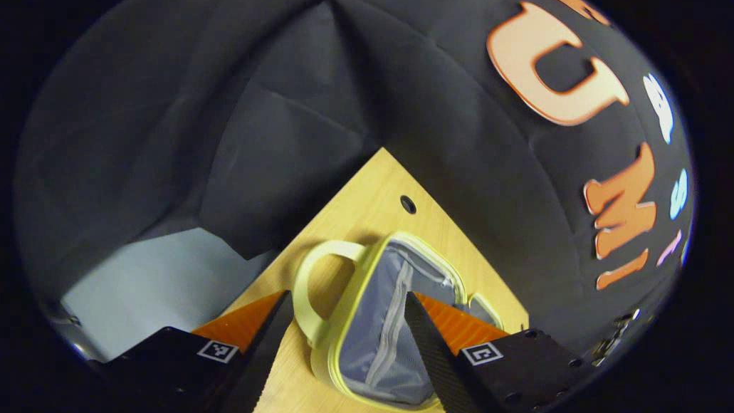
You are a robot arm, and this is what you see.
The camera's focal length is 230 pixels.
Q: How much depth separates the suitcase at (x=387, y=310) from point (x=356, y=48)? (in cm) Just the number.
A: 14.6
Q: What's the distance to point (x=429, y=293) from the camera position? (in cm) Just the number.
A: 35.3
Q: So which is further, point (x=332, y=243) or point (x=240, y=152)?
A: point (x=240, y=152)
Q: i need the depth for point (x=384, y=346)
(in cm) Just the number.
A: 23.5
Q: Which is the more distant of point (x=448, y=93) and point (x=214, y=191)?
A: point (x=214, y=191)
